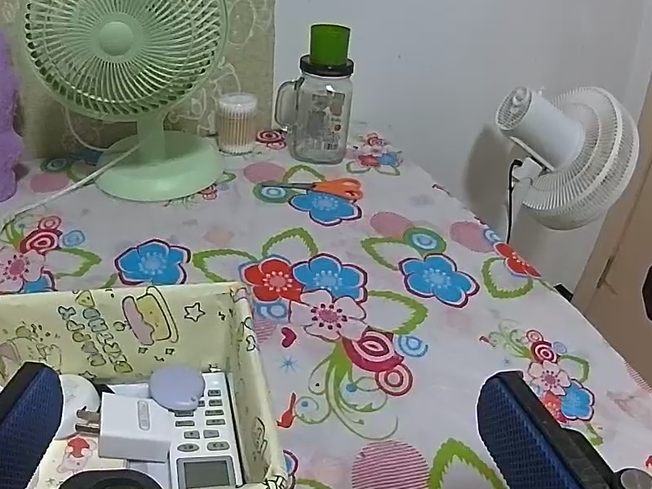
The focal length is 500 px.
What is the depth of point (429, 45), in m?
0.803
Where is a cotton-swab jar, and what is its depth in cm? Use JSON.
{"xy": [237, 123], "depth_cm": 68.9}
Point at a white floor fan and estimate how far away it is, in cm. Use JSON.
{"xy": [572, 152], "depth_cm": 77.6}
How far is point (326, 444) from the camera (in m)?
0.328
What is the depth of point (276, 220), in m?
0.567
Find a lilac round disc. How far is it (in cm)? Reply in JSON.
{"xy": [178, 386], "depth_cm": 32.2}
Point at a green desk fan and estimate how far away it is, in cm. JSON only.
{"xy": [131, 54], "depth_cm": 45.5}
